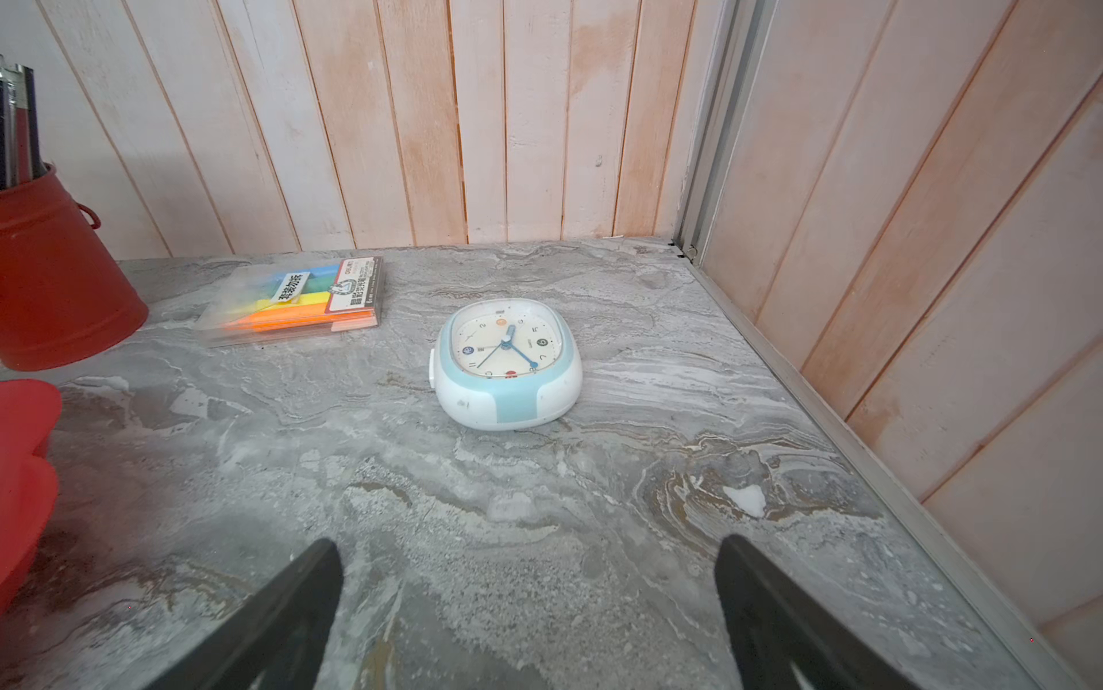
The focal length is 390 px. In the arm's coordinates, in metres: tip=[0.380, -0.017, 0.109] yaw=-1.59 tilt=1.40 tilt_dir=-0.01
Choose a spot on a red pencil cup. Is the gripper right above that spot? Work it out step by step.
Red pencil cup: pixel (70, 305)
Where the gripper would land: (525, 688)
Gap right in the image ≈ -0.334 m
Gap up in the image ≈ 0.201 m
Image right, in the arm's axes = (cos(yaw), sin(yaw)) = (cos(-1.59), sin(-1.59)) = (-0.019, -1.000)
Image up, in the arm's axes = (-sin(yaw), cos(yaw)) = (1.000, -0.019)
Move = gap right × image right + gap up × image up = -0.334 × (-0.019, -1.000) + 0.201 × (1.000, -0.019) = (0.207, 0.330) m
New position = tip + move = (0.380, -0.017) + (0.207, 0.330) = (0.587, 0.313) m
Distance to move = √(0.207² + 0.330²) = 0.390 m
Lined up (within 0.02 m)? 0.390 ≥ 0.02, so no
